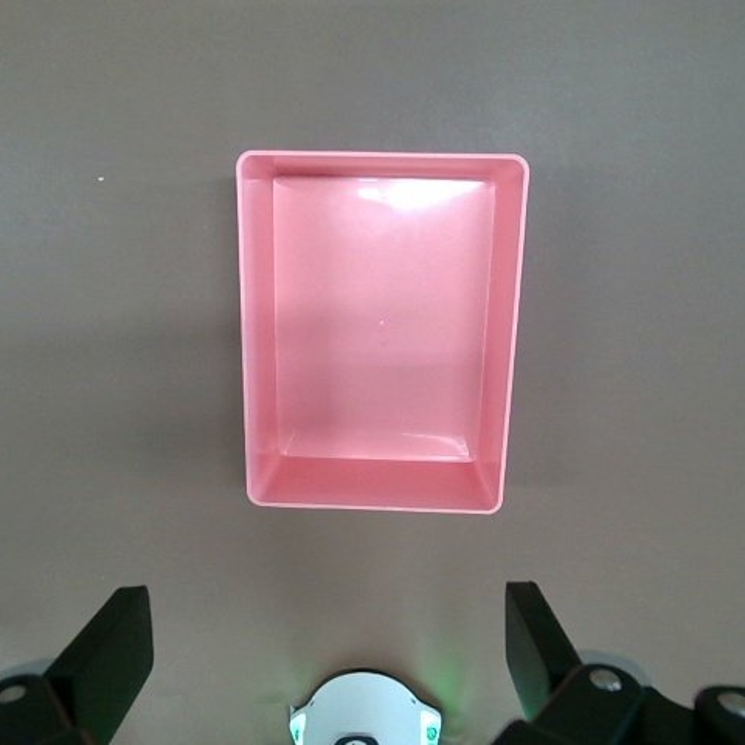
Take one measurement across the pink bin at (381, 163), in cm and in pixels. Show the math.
Real span ≈ 24.4 cm
Edges: (241, 330), (516, 334)
Span in the image = sqrt((516 - 241)^2 + (334 - 330)^2) = 275 px
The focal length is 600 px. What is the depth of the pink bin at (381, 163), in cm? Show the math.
Depth = focal length * real span / span in the image = 600 * 24.4 / 275 = 53.2 cm
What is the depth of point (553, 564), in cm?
68.0
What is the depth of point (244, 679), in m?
0.739
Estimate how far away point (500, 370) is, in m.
0.556
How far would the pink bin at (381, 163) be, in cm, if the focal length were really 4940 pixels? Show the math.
Depth = focal length * real span / span in the image = 4940 * 24.4 / 275 = 438.3 cm
